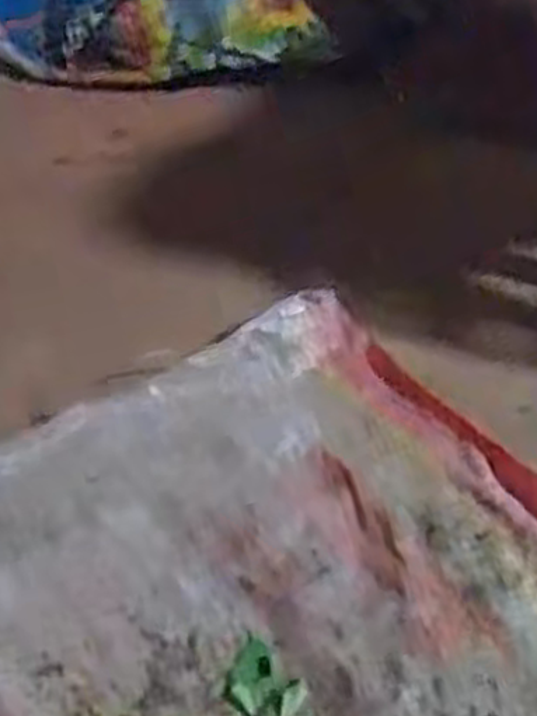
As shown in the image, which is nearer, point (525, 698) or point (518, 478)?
point (525, 698)

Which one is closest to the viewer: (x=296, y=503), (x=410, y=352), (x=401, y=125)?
(x=296, y=503)

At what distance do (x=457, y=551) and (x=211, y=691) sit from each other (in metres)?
0.264

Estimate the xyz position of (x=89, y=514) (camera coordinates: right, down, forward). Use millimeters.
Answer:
(-168, 146, 982)

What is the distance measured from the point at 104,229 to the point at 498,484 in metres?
0.645

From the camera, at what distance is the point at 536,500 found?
3.382 ft

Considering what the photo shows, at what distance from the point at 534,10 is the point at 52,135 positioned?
63.6 centimetres

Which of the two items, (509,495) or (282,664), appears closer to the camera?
(282,664)

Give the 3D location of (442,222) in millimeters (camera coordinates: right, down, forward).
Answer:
(220, -175, 1356)

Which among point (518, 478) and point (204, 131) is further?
point (204, 131)

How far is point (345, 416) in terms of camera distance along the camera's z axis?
3.522 feet

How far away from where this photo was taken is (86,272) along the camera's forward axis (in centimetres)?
140.4

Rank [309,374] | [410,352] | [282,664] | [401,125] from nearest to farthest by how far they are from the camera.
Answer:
[282,664] < [309,374] < [410,352] < [401,125]

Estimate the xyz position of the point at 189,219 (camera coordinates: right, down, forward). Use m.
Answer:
(-0.107, -0.190, 1.417)

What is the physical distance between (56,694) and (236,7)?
3.299ft

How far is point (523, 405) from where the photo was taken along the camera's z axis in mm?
1172

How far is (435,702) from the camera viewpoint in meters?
0.875

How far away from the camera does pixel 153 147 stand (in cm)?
140.5

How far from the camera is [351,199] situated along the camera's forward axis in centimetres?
142.0

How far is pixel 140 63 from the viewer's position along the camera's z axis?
153.0cm

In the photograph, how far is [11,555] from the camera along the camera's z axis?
37.48 inches

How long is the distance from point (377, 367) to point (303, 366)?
8.0 cm

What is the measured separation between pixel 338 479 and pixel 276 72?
722mm
